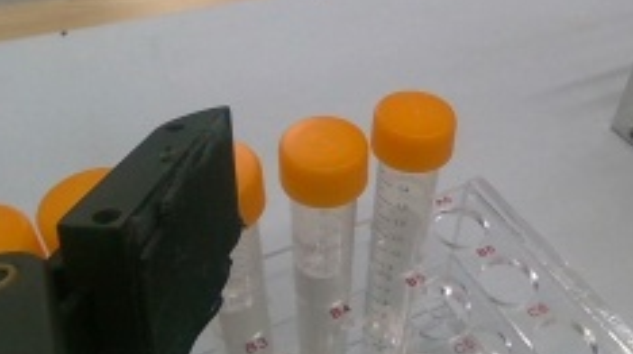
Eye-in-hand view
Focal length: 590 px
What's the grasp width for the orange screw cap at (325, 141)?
0.8 inches.
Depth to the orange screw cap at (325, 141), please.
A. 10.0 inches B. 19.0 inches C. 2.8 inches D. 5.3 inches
D
